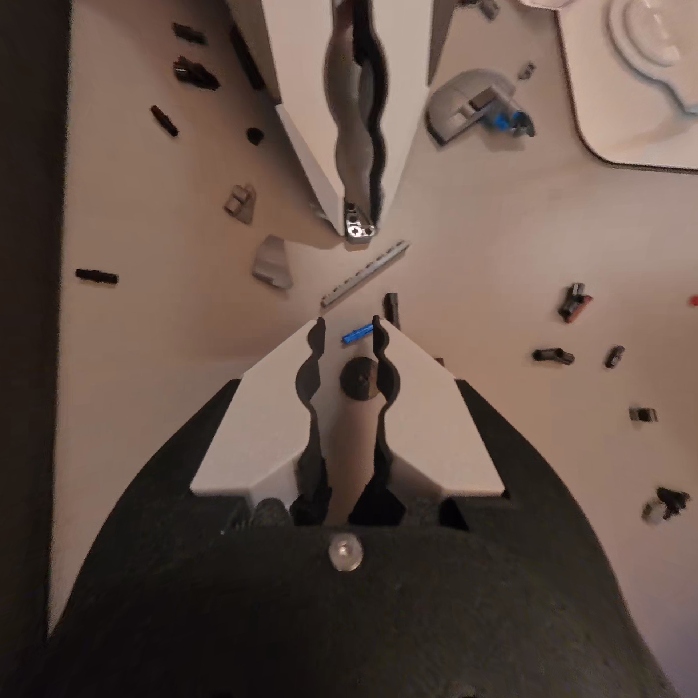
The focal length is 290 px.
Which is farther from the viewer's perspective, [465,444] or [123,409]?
[123,409]

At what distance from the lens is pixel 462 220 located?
191 millimetres

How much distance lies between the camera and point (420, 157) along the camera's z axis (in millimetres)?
191

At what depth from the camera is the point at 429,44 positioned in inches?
4.84

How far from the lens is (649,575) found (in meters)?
0.18

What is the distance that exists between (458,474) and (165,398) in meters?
0.14

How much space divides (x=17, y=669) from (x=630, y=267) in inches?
15.35

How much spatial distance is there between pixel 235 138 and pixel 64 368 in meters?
0.15

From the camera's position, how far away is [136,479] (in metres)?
0.06

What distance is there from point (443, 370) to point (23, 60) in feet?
0.78

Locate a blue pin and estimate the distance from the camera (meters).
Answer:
(357, 333), 0.162 meters

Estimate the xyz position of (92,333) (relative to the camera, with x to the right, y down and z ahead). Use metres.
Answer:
(-0.125, -0.008, 0.142)

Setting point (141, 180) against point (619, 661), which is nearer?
point (619, 661)

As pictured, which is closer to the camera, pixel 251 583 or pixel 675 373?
pixel 251 583

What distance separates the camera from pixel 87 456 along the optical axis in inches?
5.31

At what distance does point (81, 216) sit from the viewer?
148mm

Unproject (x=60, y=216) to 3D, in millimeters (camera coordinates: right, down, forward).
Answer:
(-144, -66, 146)

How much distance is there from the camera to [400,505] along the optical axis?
15.7cm
